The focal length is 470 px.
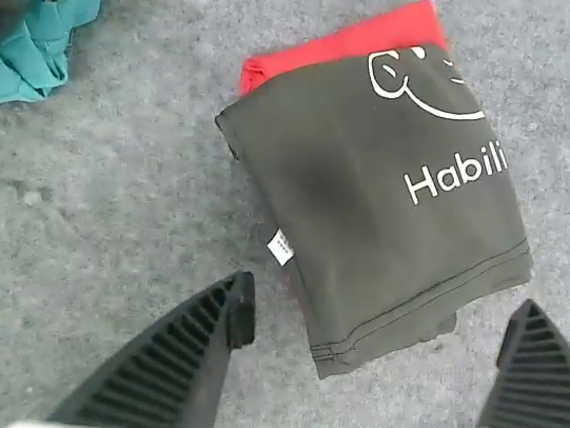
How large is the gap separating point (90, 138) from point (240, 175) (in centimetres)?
8.7

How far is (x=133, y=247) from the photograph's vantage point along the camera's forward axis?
27.2cm

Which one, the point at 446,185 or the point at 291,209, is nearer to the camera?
the point at 291,209

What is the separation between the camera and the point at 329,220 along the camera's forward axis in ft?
0.847

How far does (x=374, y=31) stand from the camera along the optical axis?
0.297 meters

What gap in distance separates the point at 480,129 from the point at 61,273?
0.843 ft

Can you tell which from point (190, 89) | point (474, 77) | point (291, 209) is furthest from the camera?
point (474, 77)

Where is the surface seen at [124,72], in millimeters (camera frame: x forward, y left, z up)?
(270, 91, 80)

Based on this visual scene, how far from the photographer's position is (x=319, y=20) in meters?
0.304

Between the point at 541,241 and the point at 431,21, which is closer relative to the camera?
the point at 431,21

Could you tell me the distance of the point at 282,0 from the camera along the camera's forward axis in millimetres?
297

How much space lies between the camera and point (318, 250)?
0.838 ft

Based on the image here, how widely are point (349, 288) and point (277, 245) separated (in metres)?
0.050

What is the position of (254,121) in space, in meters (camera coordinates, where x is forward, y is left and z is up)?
(0.244, 0.016, 0.047)

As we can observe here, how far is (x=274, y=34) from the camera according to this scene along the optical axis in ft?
0.969

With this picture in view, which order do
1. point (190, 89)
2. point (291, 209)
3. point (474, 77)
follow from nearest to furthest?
point (291, 209) → point (190, 89) → point (474, 77)

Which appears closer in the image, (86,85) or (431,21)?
(86,85)

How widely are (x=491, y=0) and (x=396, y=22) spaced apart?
92 mm

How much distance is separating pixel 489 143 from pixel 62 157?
0.813 ft

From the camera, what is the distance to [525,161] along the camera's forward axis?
0.354 m

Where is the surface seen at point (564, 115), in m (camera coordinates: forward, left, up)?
(0.364, -0.214, 0.076)

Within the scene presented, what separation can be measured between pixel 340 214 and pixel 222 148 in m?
0.083

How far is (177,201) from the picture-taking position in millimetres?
279
